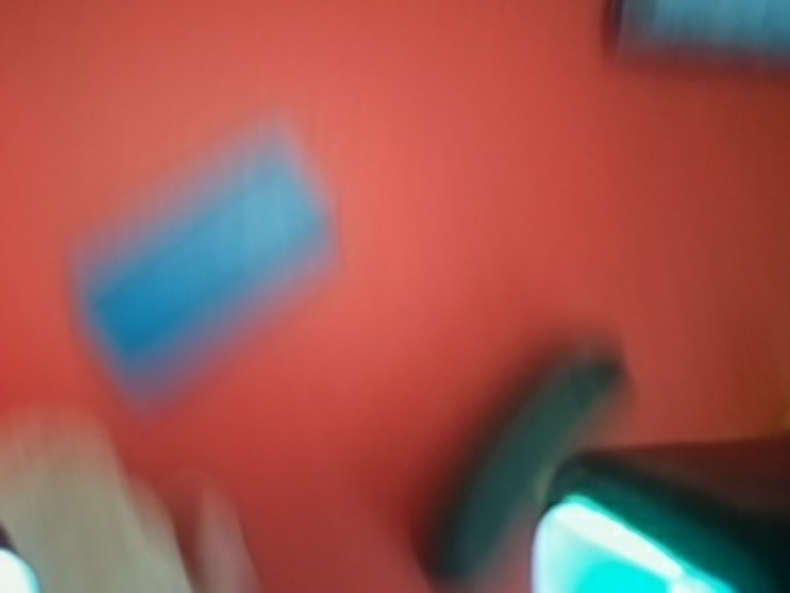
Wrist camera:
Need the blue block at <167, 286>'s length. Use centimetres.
6.9 cm
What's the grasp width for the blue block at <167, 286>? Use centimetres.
3.8 cm
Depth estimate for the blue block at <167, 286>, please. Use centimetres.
17.7 cm
